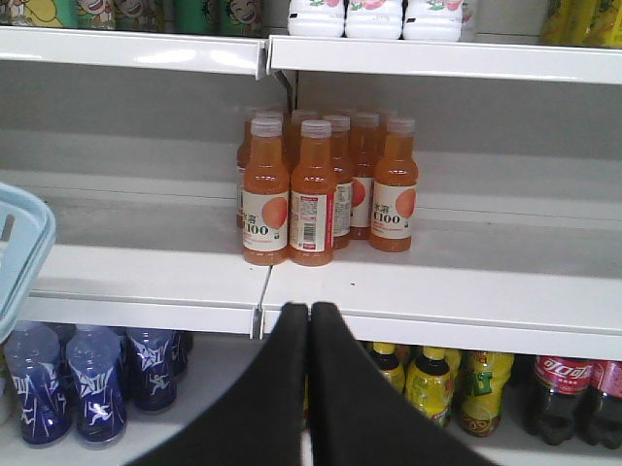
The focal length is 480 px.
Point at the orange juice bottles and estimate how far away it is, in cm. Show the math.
Position in the image: (317, 190)
Endpoints: (312, 265), (315, 120)
Apparent size = √((315 - 312)² + (265 - 120)²) = 145 px
Actual size ≈ 19.8 cm
Distance from the camera = focal length · actual size / apparent size = 480 · 19.8 / 145 = 65.5 cm
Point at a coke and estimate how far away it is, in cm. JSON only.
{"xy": [562, 387], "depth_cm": 72.7}
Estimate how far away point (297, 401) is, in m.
0.075
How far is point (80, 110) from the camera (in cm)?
84.6
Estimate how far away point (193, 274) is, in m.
0.638
